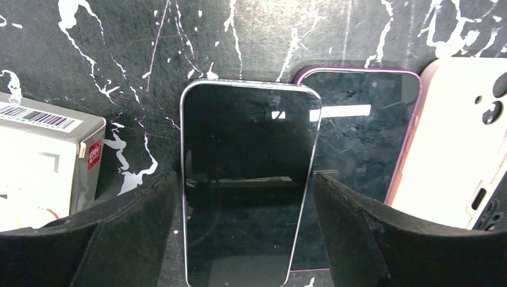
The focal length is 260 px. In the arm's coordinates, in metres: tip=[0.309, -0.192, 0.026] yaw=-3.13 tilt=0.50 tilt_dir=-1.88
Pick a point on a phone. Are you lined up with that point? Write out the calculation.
Phone: pixel (250, 121)
Going straight down, the gripper lands at: (244, 176)
Offset right in the image ~ 0.003 m
Offset up in the image ~ 0.035 m
Image right, in the arm's axes = (cos(yaw), sin(yaw)) = (cos(-3.13), sin(-3.13)) = (-1.000, -0.012)
Image up, in the arm's axes = (-sin(yaw), cos(yaw)) = (0.012, -1.000)
Move = offset right * image right + offset up * image up = 0.003 * (-1.000, -0.012) + 0.035 * (0.012, -1.000) = (-0.003, -0.035) m
Goal = tip + move = (0.309, -0.192) + (-0.003, -0.035) = (0.306, -0.227) m
Distance to move = sqrt((-0.003)**2 + (-0.035)**2) = 0.035 m
Lined up (within 0.02 m)? 0.035 >= 0.02, so no
